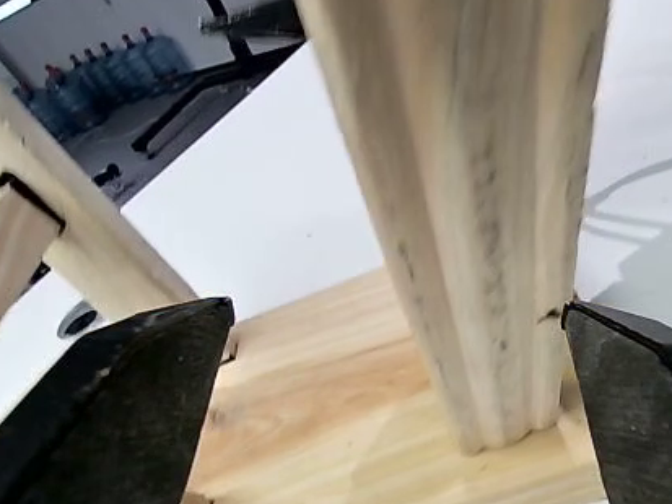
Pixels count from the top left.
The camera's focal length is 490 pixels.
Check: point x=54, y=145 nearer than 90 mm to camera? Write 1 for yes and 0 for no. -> 0
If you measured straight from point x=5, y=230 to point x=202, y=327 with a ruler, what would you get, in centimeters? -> 13.8 cm.
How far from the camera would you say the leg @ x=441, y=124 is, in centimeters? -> 8.1 cm.
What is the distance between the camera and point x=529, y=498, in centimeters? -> 16.1 cm.
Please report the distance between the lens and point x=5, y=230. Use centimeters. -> 19.4 cm.
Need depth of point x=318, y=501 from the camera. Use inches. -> 7.5 in.
